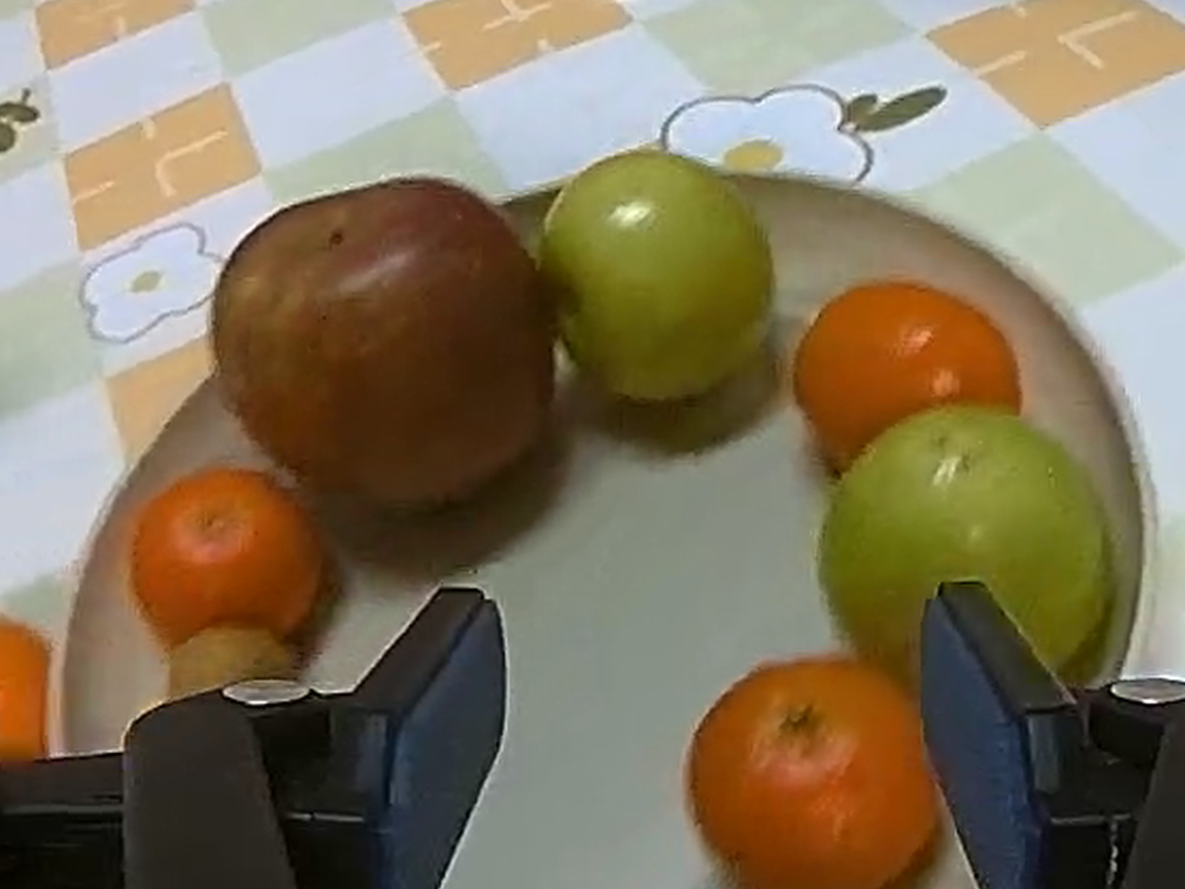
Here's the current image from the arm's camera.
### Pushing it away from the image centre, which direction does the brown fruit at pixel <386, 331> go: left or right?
left

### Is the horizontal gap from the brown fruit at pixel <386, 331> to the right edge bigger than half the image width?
yes

